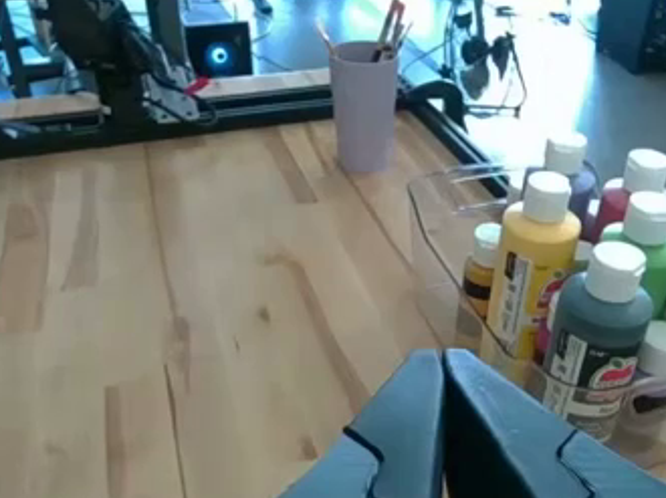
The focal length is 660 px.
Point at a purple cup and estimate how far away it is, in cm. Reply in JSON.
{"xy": [364, 81], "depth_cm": 68.4}
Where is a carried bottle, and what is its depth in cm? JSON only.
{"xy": [606, 305], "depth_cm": 34.1}
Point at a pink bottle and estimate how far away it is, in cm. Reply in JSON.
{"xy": [646, 168], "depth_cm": 41.9}
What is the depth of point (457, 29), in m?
2.722
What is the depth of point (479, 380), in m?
0.093
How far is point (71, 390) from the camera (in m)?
0.470
